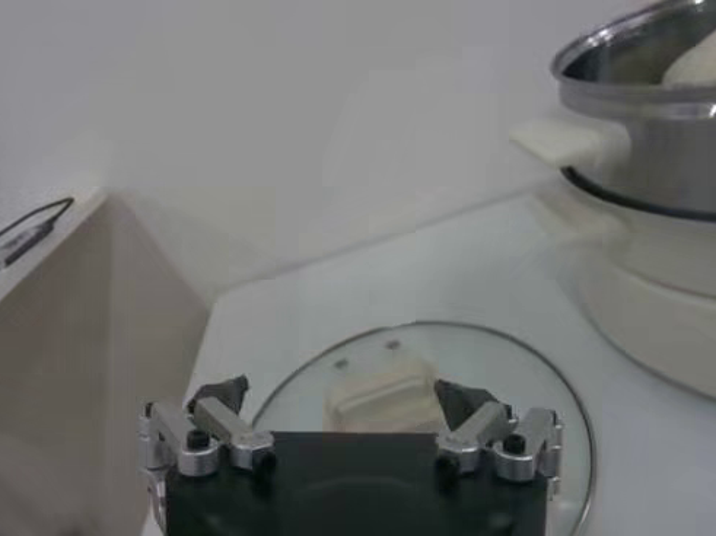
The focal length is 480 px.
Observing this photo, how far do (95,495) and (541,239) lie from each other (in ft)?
3.115

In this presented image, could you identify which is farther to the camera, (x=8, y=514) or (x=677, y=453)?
(x=8, y=514)

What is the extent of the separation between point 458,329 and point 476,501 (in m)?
0.347

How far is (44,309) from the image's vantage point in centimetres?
70.5

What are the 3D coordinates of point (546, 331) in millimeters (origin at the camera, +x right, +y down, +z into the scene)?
(168, 57, 443)

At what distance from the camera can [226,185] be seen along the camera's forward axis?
2.091 ft

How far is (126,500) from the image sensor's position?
92.8cm

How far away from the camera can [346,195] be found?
65.8cm

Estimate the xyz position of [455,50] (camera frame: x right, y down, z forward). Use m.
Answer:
(0.116, -0.260, 0.581)

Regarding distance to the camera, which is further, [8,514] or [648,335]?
[8,514]

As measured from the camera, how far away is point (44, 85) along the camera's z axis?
55.9cm

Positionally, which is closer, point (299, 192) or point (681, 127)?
point (681, 127)

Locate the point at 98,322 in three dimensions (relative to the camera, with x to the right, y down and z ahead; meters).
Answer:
(-0.409, 0.086, 0.725)

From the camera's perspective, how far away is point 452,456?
150mm

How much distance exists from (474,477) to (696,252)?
223 millimetres

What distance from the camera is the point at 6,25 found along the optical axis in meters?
0.525

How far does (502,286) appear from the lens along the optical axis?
20.32 inches

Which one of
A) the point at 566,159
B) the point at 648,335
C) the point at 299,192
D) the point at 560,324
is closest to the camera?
the point at 566,159

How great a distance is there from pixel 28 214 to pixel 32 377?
36.0 centimetres

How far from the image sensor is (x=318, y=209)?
26.11 inches

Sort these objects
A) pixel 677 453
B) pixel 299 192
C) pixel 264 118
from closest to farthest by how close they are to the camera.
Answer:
pixel 677 453 → pixel 264 118 → pixel 299 192

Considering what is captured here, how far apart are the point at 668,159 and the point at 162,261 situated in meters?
0.617

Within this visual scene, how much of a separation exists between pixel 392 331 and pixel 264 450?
14.13 inches
